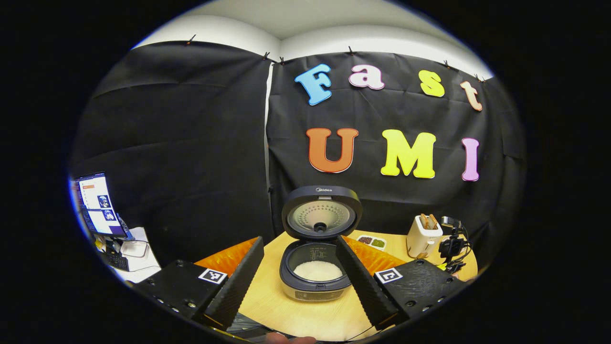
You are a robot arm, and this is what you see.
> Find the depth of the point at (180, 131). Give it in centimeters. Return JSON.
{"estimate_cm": 55.4}
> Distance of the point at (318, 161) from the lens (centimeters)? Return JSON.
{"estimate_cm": 92.5}
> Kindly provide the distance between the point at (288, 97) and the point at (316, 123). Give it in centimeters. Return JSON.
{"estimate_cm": 31.6}
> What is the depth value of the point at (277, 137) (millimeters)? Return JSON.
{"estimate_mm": 986}
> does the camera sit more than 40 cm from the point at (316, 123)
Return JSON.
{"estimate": true}
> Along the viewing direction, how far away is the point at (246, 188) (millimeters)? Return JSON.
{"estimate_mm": 929}
